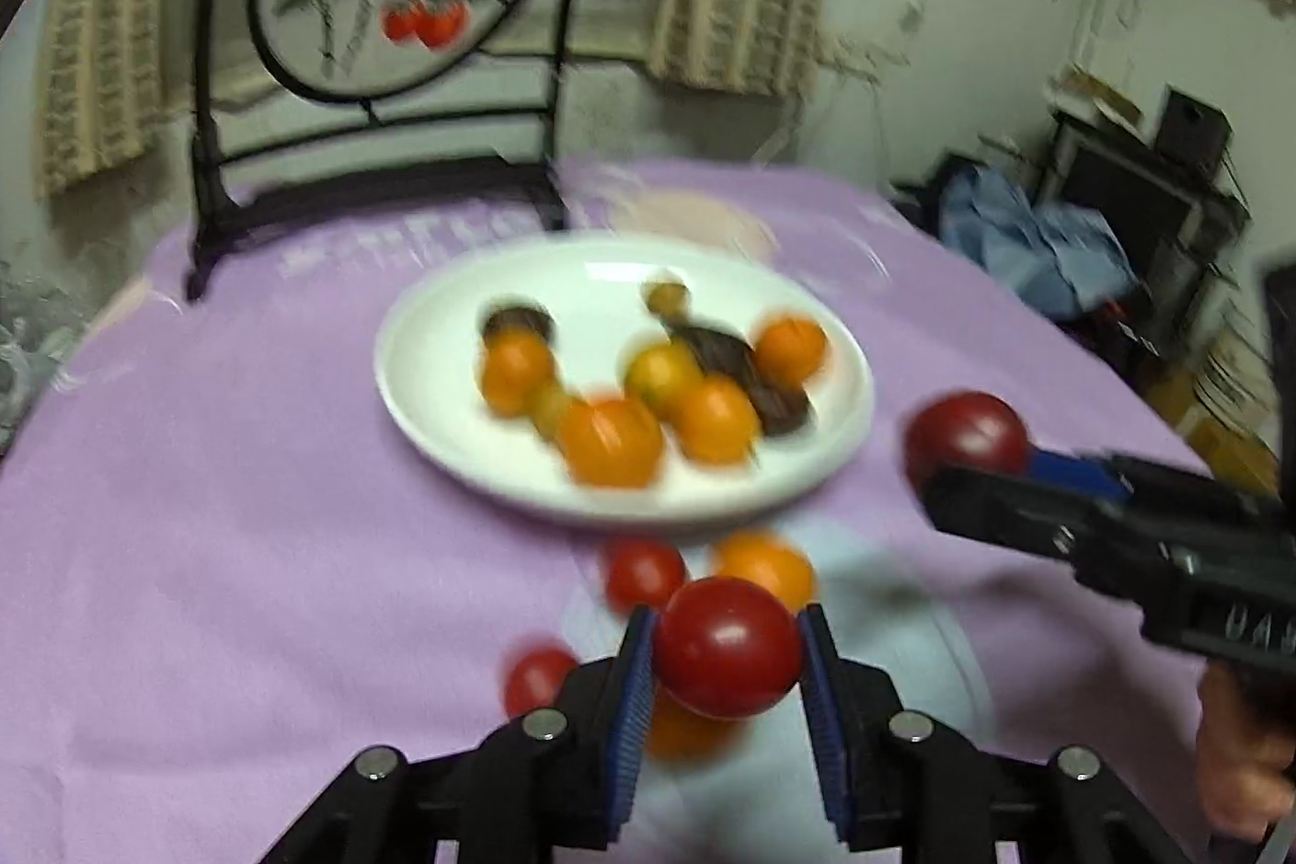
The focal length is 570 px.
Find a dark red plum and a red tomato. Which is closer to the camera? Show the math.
Dark red plum: pixel (969, 436), depth ≈ 13.5 cm
Red tomato: pixel (728, 648), depth ≈ 10.1 cm
Depths: 10.1 < 13.5
Answer: red tomato
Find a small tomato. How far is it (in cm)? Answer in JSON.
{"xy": [645, 572], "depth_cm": 18.7}
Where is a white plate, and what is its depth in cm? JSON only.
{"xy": [591, 336], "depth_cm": 32.1}
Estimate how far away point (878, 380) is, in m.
0.351
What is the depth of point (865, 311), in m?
0.416
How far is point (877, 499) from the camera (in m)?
0.269
